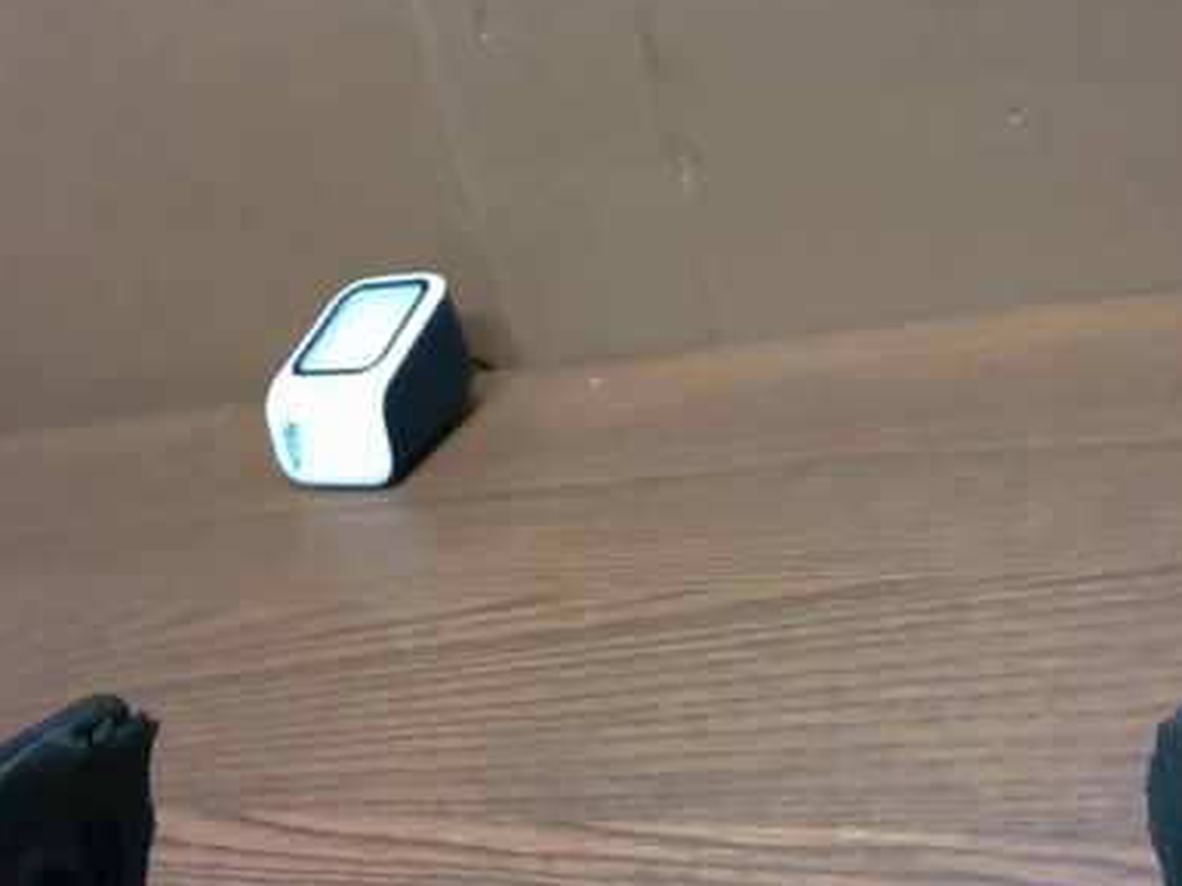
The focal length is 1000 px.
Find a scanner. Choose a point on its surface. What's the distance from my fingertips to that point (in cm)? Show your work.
Where the fingertips would meet: pixel (672, 753), depth: about 9.5 cm
Scanner: pixel (364, 383), depth: about 56.8 cm
Forward = object depth - fingertip depth = 56.8 - 9.5 = 47.3 cm
Right of the fingertips: about -17.6 cm
Down from the fingertips: about -3.7 cm
Total distance = sqrt(forward^2 + right^2 + down^2) = sqrt(47.3^2 + (-17.6)^2 + (-3.7)^2) = 50.6 cm
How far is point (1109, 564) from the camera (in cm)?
38.0
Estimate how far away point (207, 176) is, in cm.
70.7
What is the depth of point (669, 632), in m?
0.405
